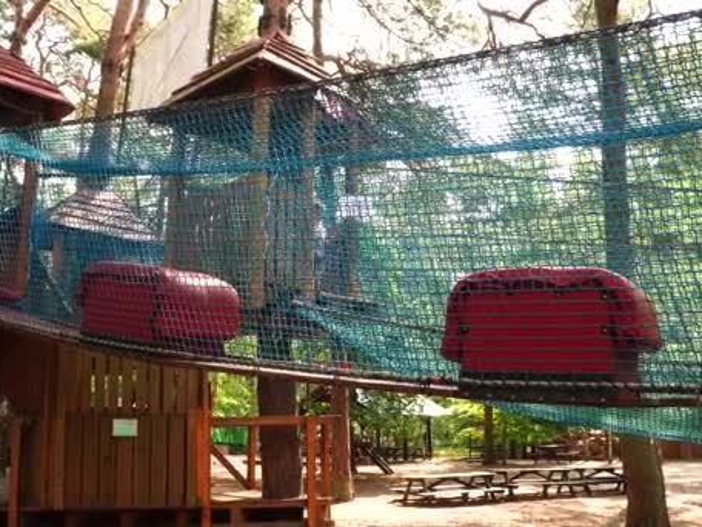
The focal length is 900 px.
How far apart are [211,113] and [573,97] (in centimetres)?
181

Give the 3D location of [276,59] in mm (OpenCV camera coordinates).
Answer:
(-550, -1503, 6597)

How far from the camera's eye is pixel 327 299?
4.29 metres

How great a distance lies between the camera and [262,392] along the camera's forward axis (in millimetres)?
8557

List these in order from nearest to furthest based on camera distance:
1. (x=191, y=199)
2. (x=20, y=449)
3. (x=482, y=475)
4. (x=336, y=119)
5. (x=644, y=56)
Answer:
(x=644, y=56) < (x=336, y=119) < (x=191, y=199) < (x=20, y=449) < (x=482, y=475)

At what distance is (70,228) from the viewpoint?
17.7 ft

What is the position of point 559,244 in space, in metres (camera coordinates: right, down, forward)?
(0.82, -0.08, 3.52)

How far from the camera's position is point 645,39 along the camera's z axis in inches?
120

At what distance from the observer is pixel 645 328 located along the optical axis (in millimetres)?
3261

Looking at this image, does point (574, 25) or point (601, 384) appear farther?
point (574, 25)

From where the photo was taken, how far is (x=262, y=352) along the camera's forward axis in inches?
174

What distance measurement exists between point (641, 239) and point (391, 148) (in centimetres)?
105

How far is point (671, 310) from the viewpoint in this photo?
3310 millimetres

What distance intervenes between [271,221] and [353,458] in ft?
52.7

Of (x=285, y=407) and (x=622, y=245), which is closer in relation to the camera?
(x=622, y=245)

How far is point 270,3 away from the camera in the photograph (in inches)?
341

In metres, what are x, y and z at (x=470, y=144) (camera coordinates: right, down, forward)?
(0.47, -0.47, 3.55)

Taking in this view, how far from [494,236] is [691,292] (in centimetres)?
77

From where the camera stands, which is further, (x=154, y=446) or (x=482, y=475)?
(x=482, y=475)

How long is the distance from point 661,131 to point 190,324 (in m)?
2.40

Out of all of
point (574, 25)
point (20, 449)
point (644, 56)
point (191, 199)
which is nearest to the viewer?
point (644, 56)

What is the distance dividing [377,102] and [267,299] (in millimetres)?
1280

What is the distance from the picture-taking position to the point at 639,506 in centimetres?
929
